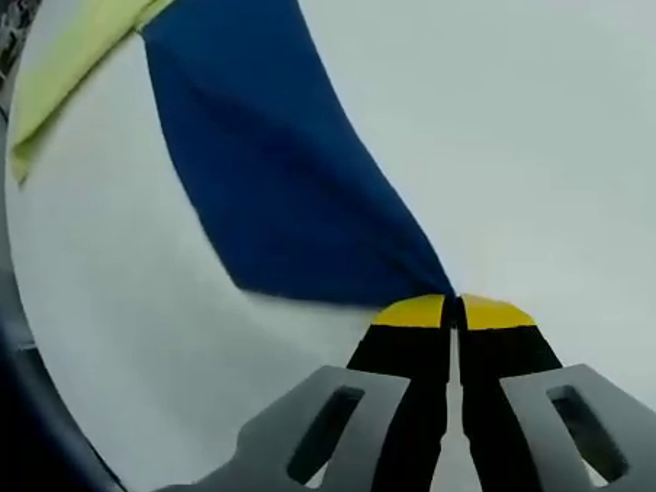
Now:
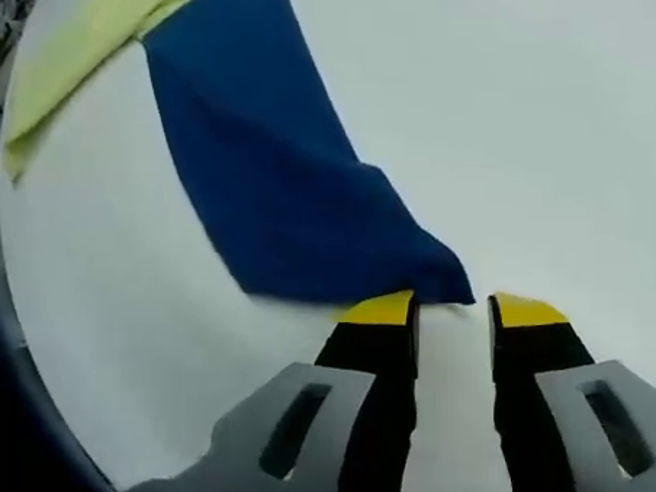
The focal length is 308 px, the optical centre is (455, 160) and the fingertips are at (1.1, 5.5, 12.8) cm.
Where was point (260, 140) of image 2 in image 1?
[260, 128]
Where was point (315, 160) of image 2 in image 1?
[316, 152]
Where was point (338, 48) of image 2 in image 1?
[342, 29]
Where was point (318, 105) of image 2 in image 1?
[320, 90]
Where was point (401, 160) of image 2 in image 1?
[406, 144]
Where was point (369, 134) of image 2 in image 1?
[373, 117]
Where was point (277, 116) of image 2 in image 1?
[278, 102]
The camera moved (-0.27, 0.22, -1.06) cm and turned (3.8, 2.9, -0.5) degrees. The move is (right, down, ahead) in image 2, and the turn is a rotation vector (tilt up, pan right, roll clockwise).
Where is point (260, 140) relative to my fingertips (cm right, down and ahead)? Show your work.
In image 1: (260, 128)
Lens distortion: large, but it mostly cancels out here
Without the rotation = (260, 128) rotated by (-3.8, -2.9, 0.5) degrees = (239, 146)
Shift in x = 239 - 260 = -21 px
Pixels from centre = 239 - 455 = -216 px
Depth = (focal length * move right - pixels from centre * move ahead) / shift = (308 * (-0.27) - (-216) * (-1.06)) / (-21) = (-83.16 - 228.96) / (-21) = -312.12 / (-21) = 14.9 cm
Right of the camera: about -11.0 cm
Down from the camera: about -1.2 cm
From the fingertips = (right, down, depth) - fingertips = (-11.0, -1.2, 14.9) - (1.1, 5.5, 12.8) = (-12.1, -6.7, 2.1) cm
Would closing now pinch that exact spot? no
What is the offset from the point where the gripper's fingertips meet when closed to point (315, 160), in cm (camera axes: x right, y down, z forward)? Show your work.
In image 1: (316, 152)
Lens distortion: small
Without the rotation = (316, 152) rotated by (-3.8, -2.9, 0.5) degrees = (297, 171)
Shift in x = 297 - 315 = -18 px
Pixels from centre = 297 - 455 = -158 px
Depth = (focal length * move right - pixels from centre * move ahead) / shift = (308 * (-0.27) - (-158) * (-1.06)) / (-18) = (-83.16 - 167.48) / (-18) = -250.64 / (-18) = 13.9 cm
Right of the camera: about -6.8 cm
Down from the camera: about 0.0 cm
From the fingertips = (right, down, depth) - fingertips = (-6.8, 0.0, 13.9) - (1.1, 5.5, 12.8) = (-7.9, -5.5, 1.1) cm
Would closing now pinch that exact spot? no
